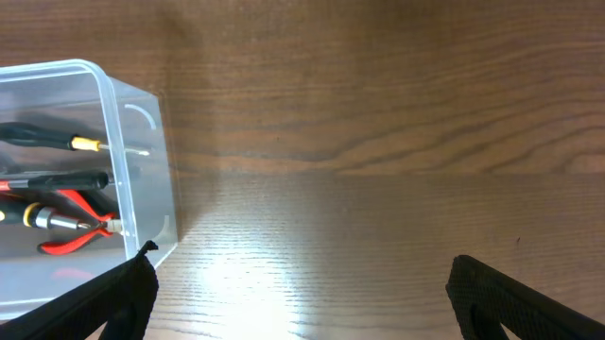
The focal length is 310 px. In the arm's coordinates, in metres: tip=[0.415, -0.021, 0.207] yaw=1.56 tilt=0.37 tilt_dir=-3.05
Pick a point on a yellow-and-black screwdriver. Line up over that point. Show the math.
Yellow-and-black screwdriver: at (20, 133)
Spot straight below the gripper: (308, 189)
Gap right in the image ≈ -0.294 m
Gap up in the image ≈ 0.054 m
Image right, in the arm's axes = (cos(yaw), sin(yaw)) = (cos(1.56), sin(1.56)) = (0.011, 1.000)
Image up, in the arm's axes = (-sin(yaw), cos(yaw)) = (-1.000, 0.011)
Move = gap right × image right + gap up × image up = -0.294 × (0.011, 1.000) + 0.054 × (-1.000, 0.011) = (-0.057, -0.293) m
Goal = tip + move = (0.415, -0.021) + (-0.057, -0.293) = (0.358, -0.314) m
Length of the move = √((-0.057)² + (-0.293)²) = 0.298 m
Lined up already (within 0.02 m)? 0.298 ≥ 0.02, so no
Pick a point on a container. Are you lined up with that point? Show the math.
Container: at (61, 95)
Spot straight below the gripper: (308, 189)
Gap right in the image ≈ -0.257 m
Gap up in the image ≈ 0.093 m
Image right, in the arm's axes = (cos(yaw), sin(yaw)) = (cos(1.56), sin(1.56)) = (0.011, 1.000)
Image up, in the arm's axes = (-sin(yaw), cos(yaw)) = (-1.000, 0.011)
Move = gap right × image right + gap up × image up = -0.257 × (0.011, 1.000) + 0.093 × (-1.000, 0.011) = (-0.096, -0.256) m
Goal = tip + move = (0.415, -0.021) + (-0.096, -0.256) = (0.319, -0.277) m
Length of the move = √((-0.096)² + (-0.256)²) = 0.273 m
Lined up (within 0.02 m)? 0.273 ≥ 0.02, so no
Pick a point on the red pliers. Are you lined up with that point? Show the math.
Red pliers: at (110, 225)
Spot straight below the gripper: (308, 189)
Gap right in the image ≈ -0.207 m
Gap up in the image ≈ -0.040 m
Image right, in the arm's axes = (cos(yaw), sin(yaw)) = (cos(1.56), sin(1.56)) = (0.011, 1.000)
Image up, in the arm's axes = (-sin(yaw), cos(yaw)) = (-1.000, 0.011)
Move = gap right × image right + gap up × image up = -0.207 × (0.011, 1.000) + (-0.040) × (-1.000, 0.011) = (0.038, -0.207) m
Goal = tip + move = (0.415, -0.021) + (0.038, -0.207) = (0.453, -0.228) m
Length of the move = √(0.038² + (-0.207)²) = 0.210 m
Lined up (within 0.02 m)? 0.210 ≥ 0.02, so no
